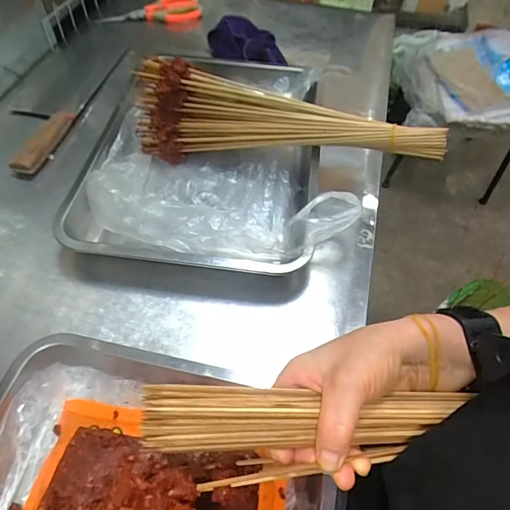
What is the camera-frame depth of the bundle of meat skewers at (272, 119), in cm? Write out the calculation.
Edges: (138, 129), (447, 129)
Real size parallel to the image plane ~ 40.9 cm
Size in pixels = 447 - 138 = 309 px
Focal length ~ 410 px
Distance from the camera = focal length * real size / size in pixels = 410 * 40.9 / 309 = 54.3 cm
